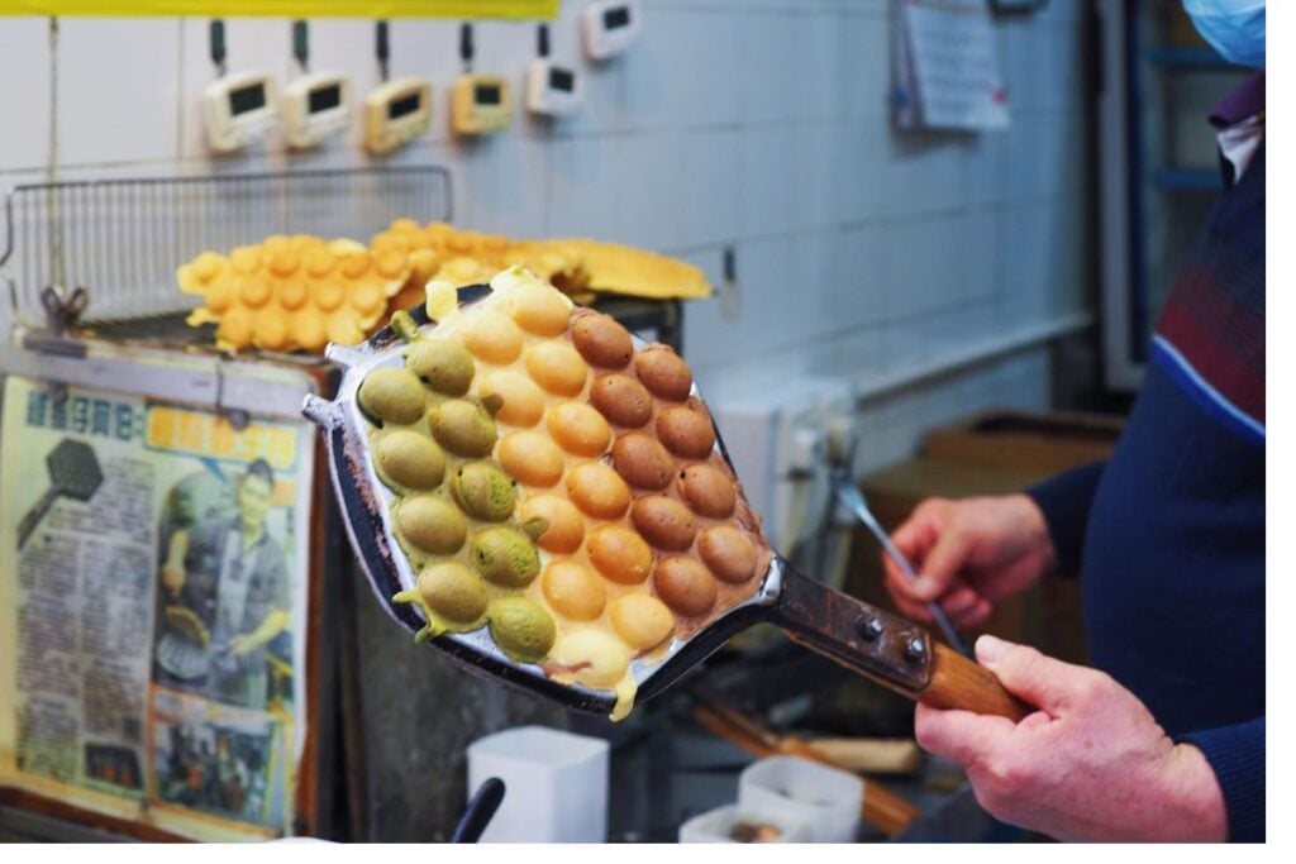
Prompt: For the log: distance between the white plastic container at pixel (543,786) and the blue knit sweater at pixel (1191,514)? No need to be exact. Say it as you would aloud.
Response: forty-two centimetres

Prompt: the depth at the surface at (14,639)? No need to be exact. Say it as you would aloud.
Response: one hundred seventy centimetres

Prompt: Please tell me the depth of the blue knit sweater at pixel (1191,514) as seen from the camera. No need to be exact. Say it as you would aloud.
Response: one hundred seventy-two centimetres

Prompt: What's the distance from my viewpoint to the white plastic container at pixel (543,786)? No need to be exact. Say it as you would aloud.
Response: one hundred seventy-two centimetres

